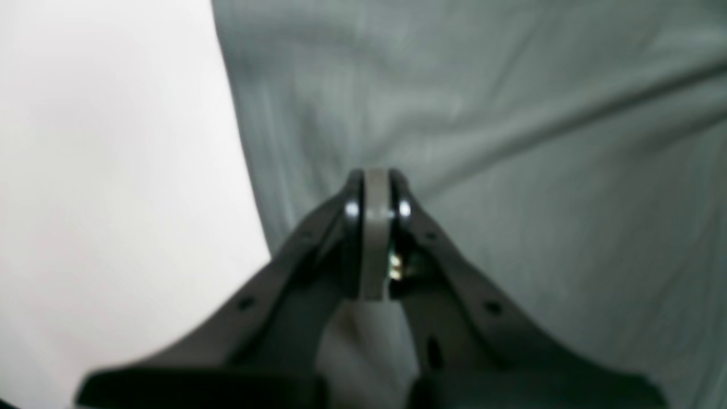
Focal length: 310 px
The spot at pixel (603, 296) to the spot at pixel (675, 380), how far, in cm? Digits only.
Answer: 8.7
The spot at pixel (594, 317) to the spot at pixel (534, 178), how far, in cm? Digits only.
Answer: 10.4
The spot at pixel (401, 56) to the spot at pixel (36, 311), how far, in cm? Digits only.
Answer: 26.5
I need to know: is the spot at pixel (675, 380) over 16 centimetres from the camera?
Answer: yes
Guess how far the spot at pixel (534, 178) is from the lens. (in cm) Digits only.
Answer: 19.7
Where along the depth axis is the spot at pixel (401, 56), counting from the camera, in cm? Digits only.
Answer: 18.2
